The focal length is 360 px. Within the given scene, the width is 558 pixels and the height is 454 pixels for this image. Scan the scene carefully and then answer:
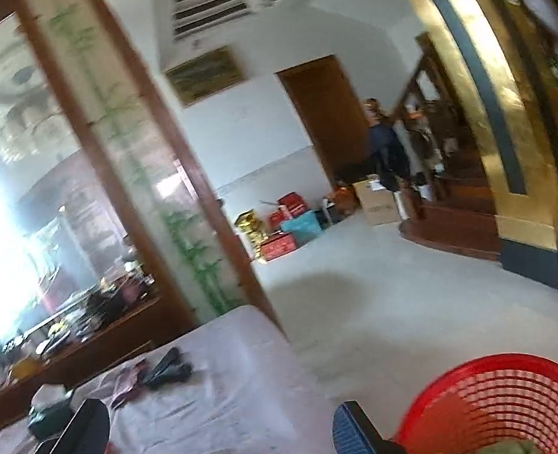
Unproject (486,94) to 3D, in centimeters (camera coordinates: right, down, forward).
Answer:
(105.7, -71.9, 154.5)

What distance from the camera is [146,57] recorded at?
12.058ft

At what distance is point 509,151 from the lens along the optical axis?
157.9 cm

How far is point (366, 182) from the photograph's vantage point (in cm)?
372.8

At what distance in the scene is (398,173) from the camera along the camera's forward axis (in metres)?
2.990

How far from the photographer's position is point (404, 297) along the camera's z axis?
2.218 metres

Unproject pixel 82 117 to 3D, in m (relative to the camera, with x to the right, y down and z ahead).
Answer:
(-0.603, -0.384, 1.017)

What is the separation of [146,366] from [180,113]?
4.206 meters

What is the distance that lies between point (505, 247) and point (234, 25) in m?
4.368

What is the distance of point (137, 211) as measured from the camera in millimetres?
1098

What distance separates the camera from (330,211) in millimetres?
4660

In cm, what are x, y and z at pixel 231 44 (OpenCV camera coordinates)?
(-53.5, -255.7, 456.0)

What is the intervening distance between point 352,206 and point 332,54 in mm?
2325

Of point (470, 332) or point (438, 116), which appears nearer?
point (470, 332)

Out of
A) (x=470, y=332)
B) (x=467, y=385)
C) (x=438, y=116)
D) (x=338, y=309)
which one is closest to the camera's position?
(x=467, y=385)

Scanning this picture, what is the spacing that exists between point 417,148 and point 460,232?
94.4 cm

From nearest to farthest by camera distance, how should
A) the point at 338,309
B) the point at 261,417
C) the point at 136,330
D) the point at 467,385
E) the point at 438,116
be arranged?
1. the point at 467,385
2. the point at 261,417
3. the point at 136,330
4. the point at 338,309
5. the point at 438,116

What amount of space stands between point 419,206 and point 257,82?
110.60 inches

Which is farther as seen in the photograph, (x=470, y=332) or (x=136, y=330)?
(x=470, y=332)

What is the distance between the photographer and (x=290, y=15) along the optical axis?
15.523 ft

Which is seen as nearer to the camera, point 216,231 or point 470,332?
point 216,231

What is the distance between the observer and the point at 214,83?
4558mm

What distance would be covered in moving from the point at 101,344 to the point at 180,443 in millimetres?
671
